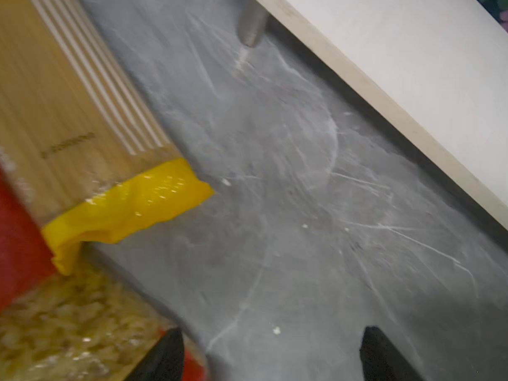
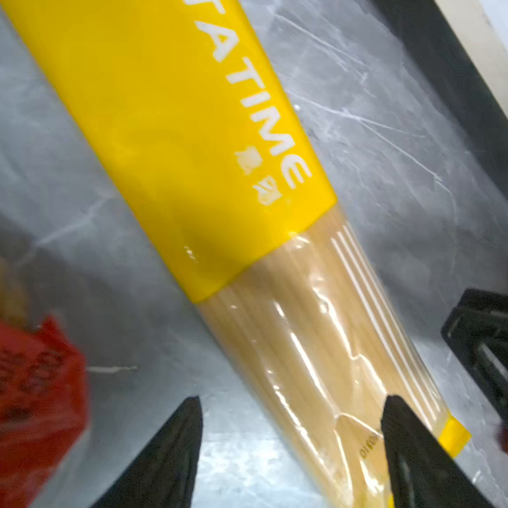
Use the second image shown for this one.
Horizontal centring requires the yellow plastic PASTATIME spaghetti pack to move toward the right.
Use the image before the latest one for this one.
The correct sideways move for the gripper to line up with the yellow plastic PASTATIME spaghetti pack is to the left.
